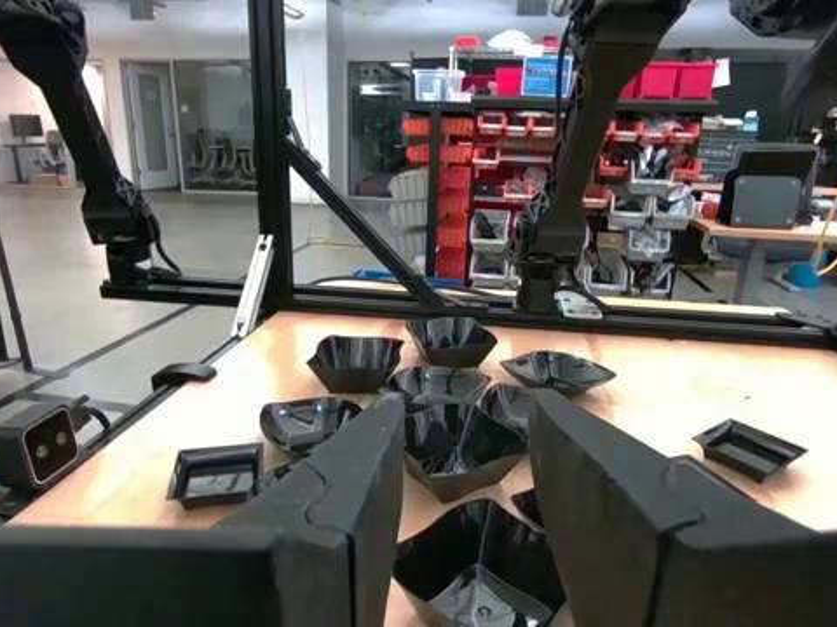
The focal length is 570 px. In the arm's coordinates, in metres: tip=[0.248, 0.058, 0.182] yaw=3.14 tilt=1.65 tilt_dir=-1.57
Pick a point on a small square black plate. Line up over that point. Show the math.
Small square black plate: pixel (750, 451)
Where the gripper would land: below the image
Offset right in the image ≈ 0.264 m
Offset up in the image ≈ 0.302 m
Image right, in the arm's axes = (cos(yaw), sin(yaw)) = (cos(3.14), sin(3.14)) = (-1.000, 0.002)
Image up, in the arm's axes = (-sin(yaw), cos(yaw)) = (-0.002, -1.000)
Move = offset right · image right + offset up · image up = 0.264 · (-1.000, 0.002) + 0.302 · (-0.002, -1.000) = (-0.265, -0.301) m
New position = tip + move = (0.248, 0.058) + (-0.265, -0.301) = (-0.017, -0.243) m
Distance to move = √((-0.265)² + (-0.301)²) = 0.401 m
Already lined up (within 0.02 m)? 0.401 ≥ 0.02, so no
